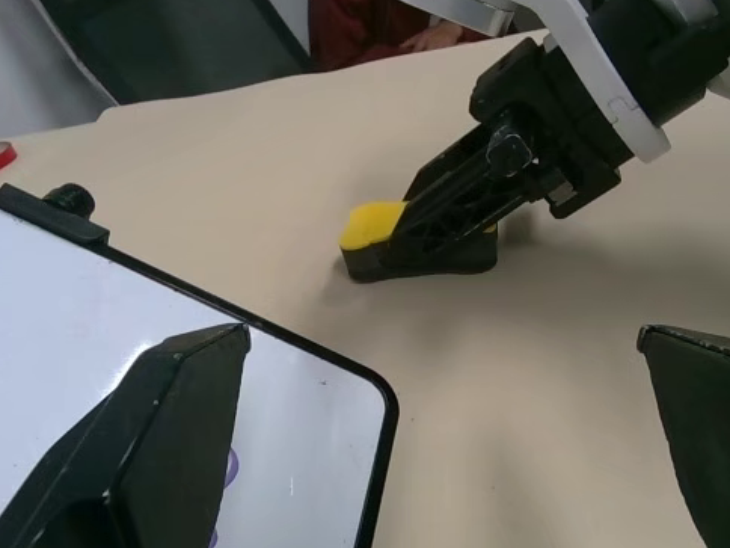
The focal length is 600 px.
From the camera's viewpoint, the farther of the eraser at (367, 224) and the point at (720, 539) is the eraser at (367, 224).
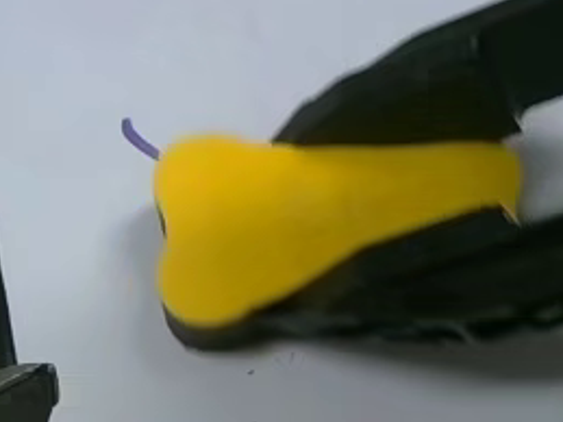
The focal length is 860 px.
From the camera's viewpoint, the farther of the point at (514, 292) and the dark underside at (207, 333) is the dark underside at (207, 333).
